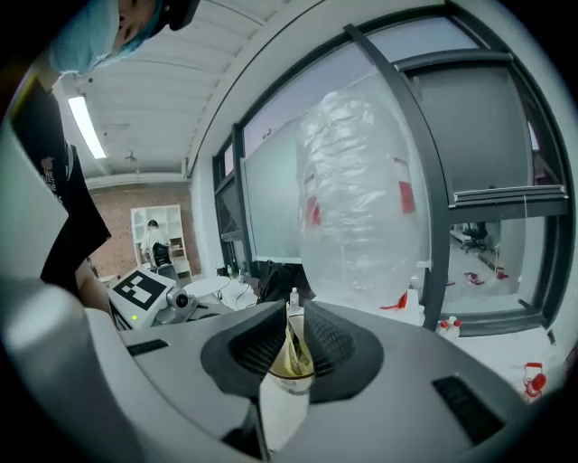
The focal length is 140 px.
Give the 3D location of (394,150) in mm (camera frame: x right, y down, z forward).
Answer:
(194, -151, 191)

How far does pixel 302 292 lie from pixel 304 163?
48.68 inches

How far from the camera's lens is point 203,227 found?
2.345m

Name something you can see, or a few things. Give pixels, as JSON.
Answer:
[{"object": "thin olive-yellow sachet", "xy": [297, 357]}]

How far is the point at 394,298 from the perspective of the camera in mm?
205

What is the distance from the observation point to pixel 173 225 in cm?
271.1

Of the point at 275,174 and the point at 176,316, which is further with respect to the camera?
the point at 275,174

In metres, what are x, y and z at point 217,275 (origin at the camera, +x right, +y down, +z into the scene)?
(-1.327, 0.796, 2.325)

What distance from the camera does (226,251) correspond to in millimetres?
2473

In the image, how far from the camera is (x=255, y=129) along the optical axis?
1.618 m

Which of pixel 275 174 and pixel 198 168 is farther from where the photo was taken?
pixel 198 168

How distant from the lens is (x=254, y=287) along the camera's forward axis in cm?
163.2

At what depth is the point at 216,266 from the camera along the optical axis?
239.6 centimetres

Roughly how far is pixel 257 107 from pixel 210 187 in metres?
1.741

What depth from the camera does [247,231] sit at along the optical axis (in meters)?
1.839

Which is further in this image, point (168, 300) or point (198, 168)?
point (198, 168)

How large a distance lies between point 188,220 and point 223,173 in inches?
60.50

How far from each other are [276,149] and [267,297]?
1.546 m
